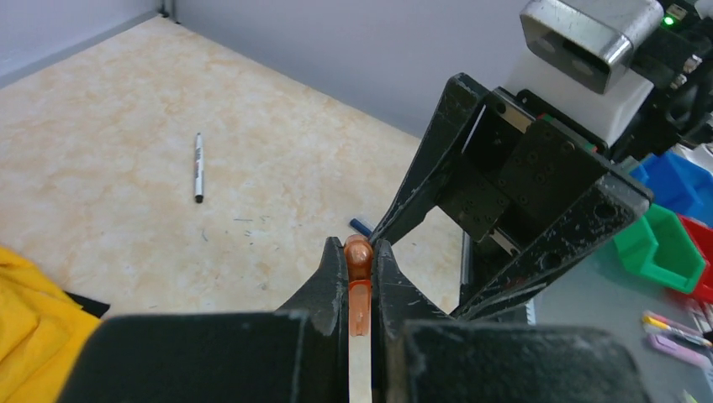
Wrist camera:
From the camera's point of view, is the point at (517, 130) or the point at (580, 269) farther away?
The point at (580, 269)

